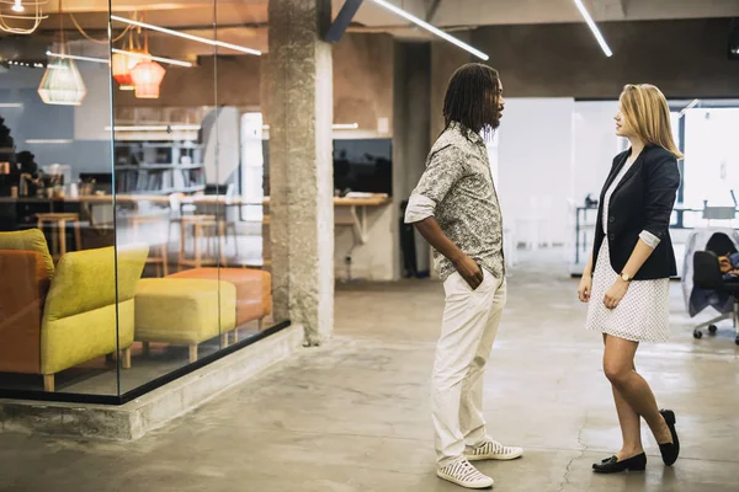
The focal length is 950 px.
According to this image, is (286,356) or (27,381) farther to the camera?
(286,356)

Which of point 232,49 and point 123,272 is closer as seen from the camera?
point 123,272

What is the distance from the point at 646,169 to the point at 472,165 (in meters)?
0.73

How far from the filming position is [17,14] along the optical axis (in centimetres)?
578

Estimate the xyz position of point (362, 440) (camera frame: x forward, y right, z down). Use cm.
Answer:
(476, -3, 97)

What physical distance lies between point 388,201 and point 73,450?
26.1 ft

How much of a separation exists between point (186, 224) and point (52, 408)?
5.97 feet

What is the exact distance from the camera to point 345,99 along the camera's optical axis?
39.8 feet

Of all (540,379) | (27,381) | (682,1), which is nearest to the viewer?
(27,381)

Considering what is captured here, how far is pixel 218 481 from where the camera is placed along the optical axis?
4164mm

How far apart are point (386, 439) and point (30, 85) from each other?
360cm

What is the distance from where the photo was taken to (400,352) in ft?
23.4

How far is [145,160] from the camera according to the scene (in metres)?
6.48

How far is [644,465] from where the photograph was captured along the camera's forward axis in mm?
4207

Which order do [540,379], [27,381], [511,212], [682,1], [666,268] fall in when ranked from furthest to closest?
[511,212], [682,1], [540,379], [27,381], [666,268]

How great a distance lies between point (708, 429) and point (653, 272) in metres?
1.43

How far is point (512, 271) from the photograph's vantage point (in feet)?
44.4

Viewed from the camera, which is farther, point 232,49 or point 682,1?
point 682,1

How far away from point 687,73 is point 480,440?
358 inches

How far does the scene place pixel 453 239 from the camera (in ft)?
13.1

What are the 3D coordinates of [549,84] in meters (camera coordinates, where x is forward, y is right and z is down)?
(12.55, 2.37, -2.13)

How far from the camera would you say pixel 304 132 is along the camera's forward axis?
23.8 ft

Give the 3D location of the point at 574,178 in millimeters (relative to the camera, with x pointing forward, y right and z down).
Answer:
(12391, 2664, -872)
